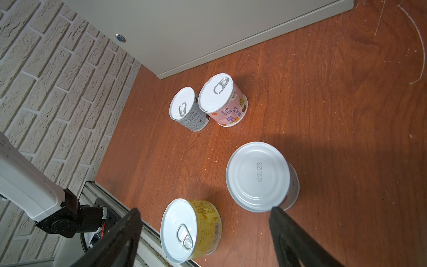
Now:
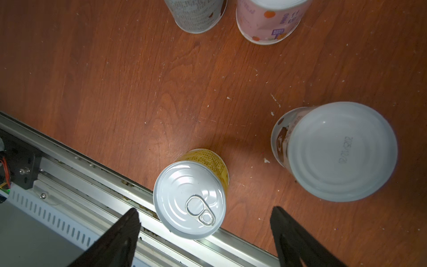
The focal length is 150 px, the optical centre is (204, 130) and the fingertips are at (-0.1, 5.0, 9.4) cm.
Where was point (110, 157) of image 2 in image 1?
[152, 217]
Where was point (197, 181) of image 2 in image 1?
[183, 213]
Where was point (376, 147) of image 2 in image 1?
[275, 164]
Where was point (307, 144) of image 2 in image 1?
[237, 173]
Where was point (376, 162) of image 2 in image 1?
[279, 175]
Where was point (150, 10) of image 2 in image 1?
[179, 127]
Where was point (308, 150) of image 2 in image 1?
[239, 177]
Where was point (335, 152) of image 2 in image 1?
[254, 175]
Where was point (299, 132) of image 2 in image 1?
[231, 166]
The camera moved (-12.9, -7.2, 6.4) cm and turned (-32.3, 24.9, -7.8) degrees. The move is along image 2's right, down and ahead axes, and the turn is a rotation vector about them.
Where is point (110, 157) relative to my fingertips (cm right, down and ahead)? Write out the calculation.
In image 1: (152, 217)
Lens distortion: small
With the camera's turn undone = (152, 217) rotated by (32.3, -24.9, 7.8) degrees = (67, 120)
Shift in x = 67 - 110 = -43 px
Pixels from centre = 67 - 204 = -137 px
Depth = (focal length * move right - pixels from centre * move ahead) / shift = (150 * (-12.9) - (-137) * 6.4) / (-43) = (-1935 - (-876.8)) / (-43) = -1058.2 / (-43) = 24.6 cm
Right of the camera: about -15.4 cm
Down from the camera: about 4.2 cm
Offset = (right, down, depth) - fingertips = (-15.4, 4.2, 24.6) - (-0.1, 5.0, 9.4) = (-15.3, -0.8, 15.2) cm
Is that point where the fingertips would close? no
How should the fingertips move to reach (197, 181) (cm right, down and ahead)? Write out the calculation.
In image 1: (183, 213)
Lens distortion: small
With the camera's turn undone = (183, 213) rotated by (32.3, -24.9, 7.8) degrees = (108, 117)
Shift in x = 108 - 197 = -89 px
Pixels from centre = 108 - 204 = -96 px
Depth = (focal length * move right - pixels from centre * move ahead) / shift = (150 * (-12.9) - (-96) * 6.4) / (-89) = (-1935 - (-614.4)) / (-89) = -1320.6 / (-89) = 14.8 cm
Right of the camera: about -0.7 cm
Down from the camera: about 4.8 cm
Offset = (right, down, depth) - fingertips = (-0.7, 4.8, 14.8) - (-0.1, 5.0, 9.4) = (-0.6, -0.2, 5.4) cm
Is that point where the fingertips would close? no
